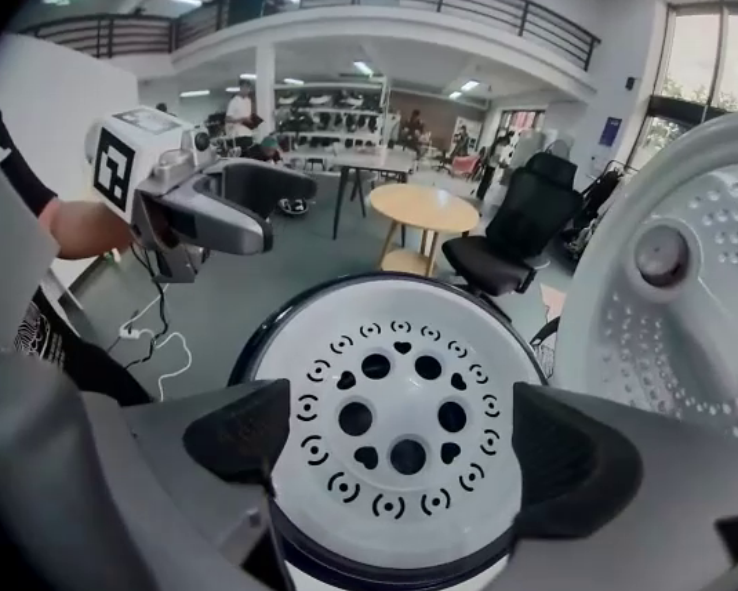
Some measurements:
Work out how far the surface at (341, 232) is from the camera's viewpoint. In feet, please. Reply in plain English. Answer: It's 8.2 ft away.
Does the surface at (380, 152) fall at a range of less than 10 ft from the camera? Reply YES or NO. Answer: YES
what's the gap in depth from the surface at (468, 254) to the surface at (567, 235)
In feet, please. Reply in plain English. Answer: The gap is 4.0 ft.
Can you tell how far the surface at (464, 258) is from the camera (feet)? Reply in plain English. Answer: The depth is 4.1 ft.
Estimate how far from the lens the surface at (509, 224) is. In feet, please. Reply in plain English. Answer: I'd say 4.2 ft.
